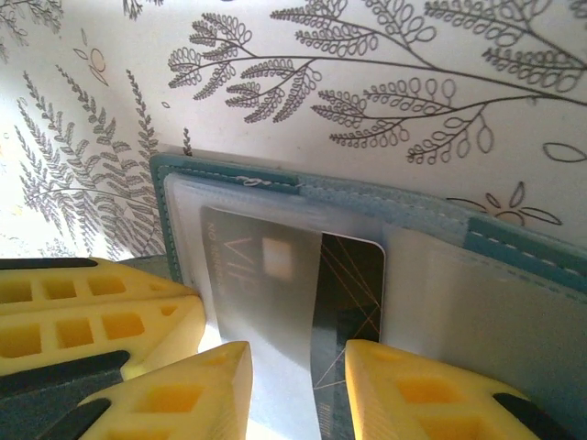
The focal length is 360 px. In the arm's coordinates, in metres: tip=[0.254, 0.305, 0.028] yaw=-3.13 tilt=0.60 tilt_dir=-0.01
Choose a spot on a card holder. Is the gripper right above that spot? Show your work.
Card holder: at (486, 298)
Going straight down, the gripper lands at: (314, 340)
Offset right in the picture ≈ 0.037 m
Offset up in the picture ≈ 0.028 m
Picture right, in the arm's axes = (cos(yaw), sin(yaw)) = (cos(-3.13), sin(-3.13)) = (-1.000, -0.012)
Picture up, in the arm's axes = (-sin(yaw), cos(yaw)) = (0.012, -1.000)
Move = offset right × picture right + offset up × picture up = 0.037 × (-1.000, -0.012) + 0.028 × (0.012, -1.000) = (-0.037, -0.028) m
New position = tip + move = (0.254, 0.305) + (-0.037, -0.028) = (0.217, 0.277) m
Length of the move = √((-0.037)² + (-0.028)²) = 0.046 m
Lined up (within 0.02 m)? 0.046 ≥ 0.02, so no
